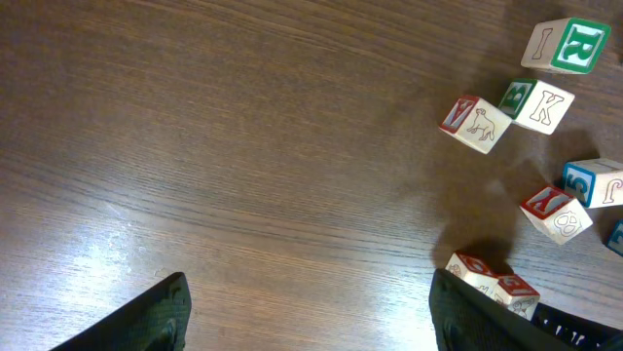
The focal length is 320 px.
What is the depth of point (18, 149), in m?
0.247
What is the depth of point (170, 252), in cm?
28.1
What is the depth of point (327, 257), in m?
0.287
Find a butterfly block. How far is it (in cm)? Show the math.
Location: (477, 123)
Endpoints: (453, 108), (498, 138)
Apparent size = sqrt((498 - 453)^2 + (138 - 108)^2) = 54 px
Actual size: about 3.8 cm
Depth = focal length * actual size / apparent size = 320 * 3.8 / 54 = 22.5 cm
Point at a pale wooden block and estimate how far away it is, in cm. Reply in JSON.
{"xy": [557, 214], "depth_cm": 24.4}
